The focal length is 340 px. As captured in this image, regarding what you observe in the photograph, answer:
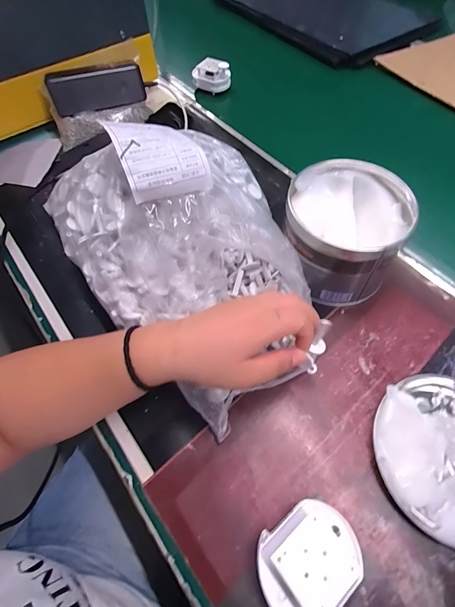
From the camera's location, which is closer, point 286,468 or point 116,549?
point 286,468

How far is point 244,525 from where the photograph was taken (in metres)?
0.286

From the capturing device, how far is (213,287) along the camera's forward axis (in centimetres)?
36.2

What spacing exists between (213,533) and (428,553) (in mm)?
166

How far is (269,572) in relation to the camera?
25.1 cm

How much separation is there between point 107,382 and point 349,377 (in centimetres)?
22.7

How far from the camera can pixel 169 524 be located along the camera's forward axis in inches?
11.43

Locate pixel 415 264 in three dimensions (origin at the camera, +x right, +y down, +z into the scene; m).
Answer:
(0.235, -0.050, 0.401)

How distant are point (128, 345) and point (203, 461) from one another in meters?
0.124

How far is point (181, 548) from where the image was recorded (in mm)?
282

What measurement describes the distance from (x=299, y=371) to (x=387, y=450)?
97mm

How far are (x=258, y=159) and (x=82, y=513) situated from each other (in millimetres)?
530

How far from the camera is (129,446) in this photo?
0.319 m

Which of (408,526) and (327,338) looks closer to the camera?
(408,526)

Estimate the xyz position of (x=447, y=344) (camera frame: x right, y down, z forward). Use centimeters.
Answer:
(23.4, 4.3, 34.8)

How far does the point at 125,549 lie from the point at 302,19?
1.131m

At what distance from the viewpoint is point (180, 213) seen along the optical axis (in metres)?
0.308

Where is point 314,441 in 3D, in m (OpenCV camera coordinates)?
(0.080, 0.122, 0.311)

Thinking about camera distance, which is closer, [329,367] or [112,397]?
[112,397]

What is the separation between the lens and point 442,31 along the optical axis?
725 millimetres

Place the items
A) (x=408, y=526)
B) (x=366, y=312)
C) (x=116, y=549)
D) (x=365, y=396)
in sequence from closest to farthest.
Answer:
(x=408, y=526) < (x=365, y=396) < (x=366, y=312) < (x=116, y=549)

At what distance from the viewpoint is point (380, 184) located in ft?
1.125

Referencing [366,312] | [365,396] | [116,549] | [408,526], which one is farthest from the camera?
[116,549]
